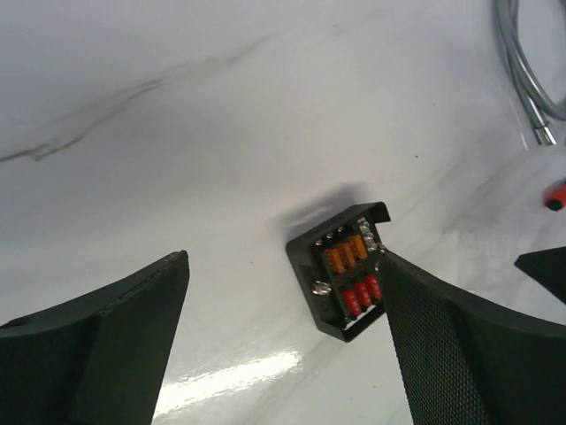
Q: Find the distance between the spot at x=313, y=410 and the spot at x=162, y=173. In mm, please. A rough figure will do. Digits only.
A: 224
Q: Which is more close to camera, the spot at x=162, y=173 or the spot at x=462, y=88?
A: spot at x=162, y=173
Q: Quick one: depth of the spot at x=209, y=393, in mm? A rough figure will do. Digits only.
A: 243
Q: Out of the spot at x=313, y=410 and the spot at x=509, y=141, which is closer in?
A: spot at x=313, y=410
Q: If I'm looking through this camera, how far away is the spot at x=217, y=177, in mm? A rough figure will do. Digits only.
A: 254
